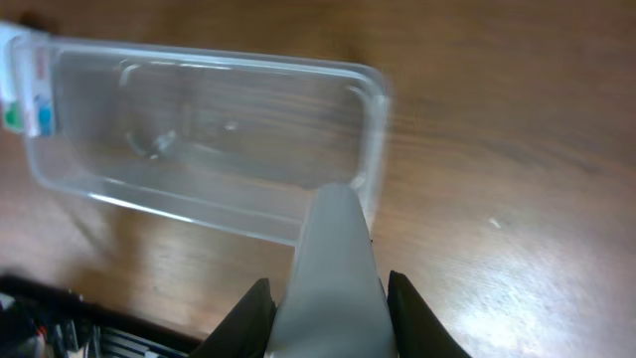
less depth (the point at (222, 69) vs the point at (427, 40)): point at (427, 40)
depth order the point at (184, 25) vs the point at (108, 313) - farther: point at (108, 313)
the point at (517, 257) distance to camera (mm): 297
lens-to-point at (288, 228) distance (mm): 359
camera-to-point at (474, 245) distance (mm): 306
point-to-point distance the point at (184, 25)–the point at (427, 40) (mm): 239
